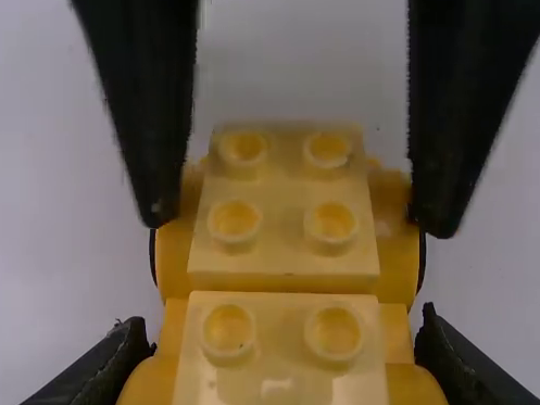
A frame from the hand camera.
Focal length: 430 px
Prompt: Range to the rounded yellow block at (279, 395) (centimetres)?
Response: I'd say 6.0 centimetres.

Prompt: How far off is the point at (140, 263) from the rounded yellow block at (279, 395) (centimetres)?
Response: Somewhere around 7.1 centimetres.

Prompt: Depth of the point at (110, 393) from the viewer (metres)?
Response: 0.069 metres, roughly.

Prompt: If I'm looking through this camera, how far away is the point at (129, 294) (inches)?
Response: Somewhere near 4.5 inches.

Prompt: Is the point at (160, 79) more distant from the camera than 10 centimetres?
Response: No.

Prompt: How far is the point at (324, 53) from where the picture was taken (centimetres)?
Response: About 17.1 centimetres from the camera.

